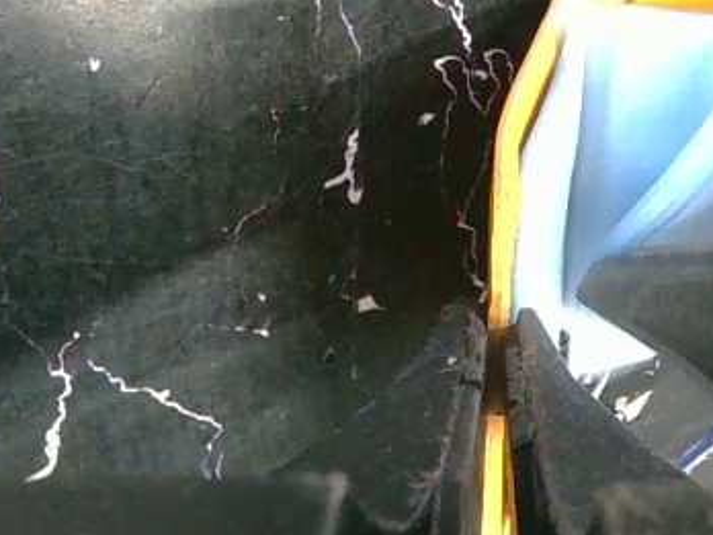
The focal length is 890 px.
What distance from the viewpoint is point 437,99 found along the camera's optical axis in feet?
0.580

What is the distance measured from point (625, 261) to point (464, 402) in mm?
96

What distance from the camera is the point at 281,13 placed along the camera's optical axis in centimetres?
14.6

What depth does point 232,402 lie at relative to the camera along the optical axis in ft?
0.610

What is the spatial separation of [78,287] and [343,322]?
0.195ft

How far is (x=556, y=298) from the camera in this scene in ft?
0.610

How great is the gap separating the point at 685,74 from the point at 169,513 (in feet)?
0.528

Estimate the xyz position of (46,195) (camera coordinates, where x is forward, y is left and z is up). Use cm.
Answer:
(14.0, 4.5, 1.1)

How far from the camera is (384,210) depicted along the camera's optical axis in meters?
0.183

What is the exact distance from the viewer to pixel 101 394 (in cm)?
16.5

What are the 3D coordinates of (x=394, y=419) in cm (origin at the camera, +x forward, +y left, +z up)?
(9.2, -0.4, -1.5)

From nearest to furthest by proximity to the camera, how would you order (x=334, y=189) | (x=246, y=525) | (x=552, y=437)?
(x=246, y=525) → (x=552, y=437) → (x=334, y=189)

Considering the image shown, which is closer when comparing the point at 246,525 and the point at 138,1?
the point at 246,525

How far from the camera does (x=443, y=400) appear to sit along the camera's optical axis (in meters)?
0.095

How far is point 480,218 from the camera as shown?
8.01 inches

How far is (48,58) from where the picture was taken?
12.9cm

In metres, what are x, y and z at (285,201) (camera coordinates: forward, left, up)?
(0.167, 0.012, 0.012)

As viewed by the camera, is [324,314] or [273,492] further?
[324,314]

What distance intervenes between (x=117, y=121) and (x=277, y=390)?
73 millimetres

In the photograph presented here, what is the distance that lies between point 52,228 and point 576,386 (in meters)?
0.086

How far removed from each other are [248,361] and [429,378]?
3.36 inches

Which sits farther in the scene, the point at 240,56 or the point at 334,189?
the point at 334,189

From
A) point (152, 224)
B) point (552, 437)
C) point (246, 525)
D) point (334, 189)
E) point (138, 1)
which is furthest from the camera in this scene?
point (334, 189)
